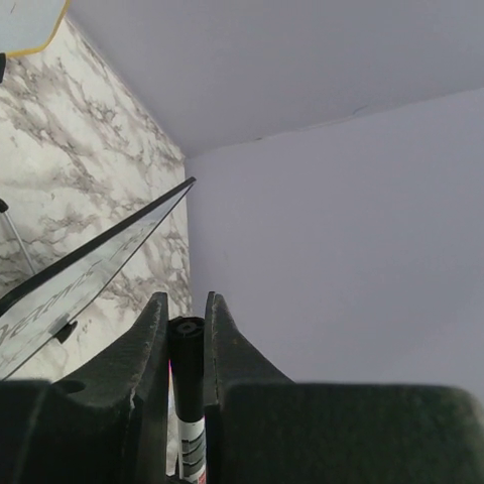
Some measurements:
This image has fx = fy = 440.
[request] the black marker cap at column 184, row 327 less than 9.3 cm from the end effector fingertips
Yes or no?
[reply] Yes.
